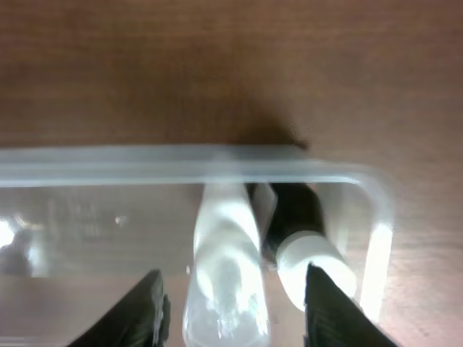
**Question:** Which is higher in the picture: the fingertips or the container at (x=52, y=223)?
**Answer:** The container at (x=52, y=223)

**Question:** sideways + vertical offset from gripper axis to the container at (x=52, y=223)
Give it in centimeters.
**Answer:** Left 14.0 centimeters, then down 7.3 centimeters

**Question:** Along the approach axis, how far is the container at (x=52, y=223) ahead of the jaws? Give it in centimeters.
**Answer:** 14.3 centimeters

